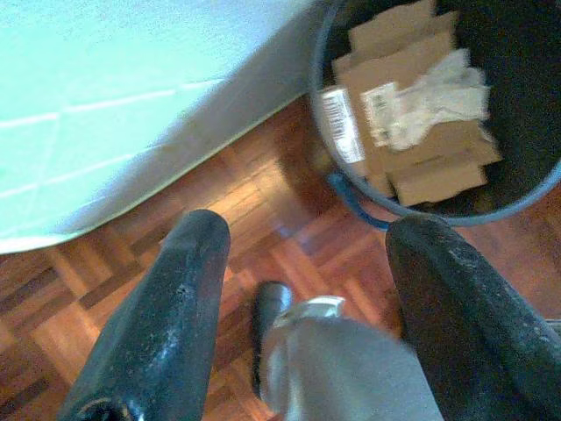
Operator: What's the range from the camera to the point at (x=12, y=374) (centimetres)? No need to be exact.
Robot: 61 cm
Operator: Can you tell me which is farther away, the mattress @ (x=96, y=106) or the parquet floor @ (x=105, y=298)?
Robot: the parquet floor
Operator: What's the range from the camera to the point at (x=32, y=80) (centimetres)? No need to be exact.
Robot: 21 cm
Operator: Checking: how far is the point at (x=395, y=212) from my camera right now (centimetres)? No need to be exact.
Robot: 41 cm
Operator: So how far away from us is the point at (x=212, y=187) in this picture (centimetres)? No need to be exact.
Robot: 62 cm
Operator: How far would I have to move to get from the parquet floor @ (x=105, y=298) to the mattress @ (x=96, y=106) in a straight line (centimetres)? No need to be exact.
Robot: 44 cm
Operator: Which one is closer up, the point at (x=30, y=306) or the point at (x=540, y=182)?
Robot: the point at (x=540, y=182)
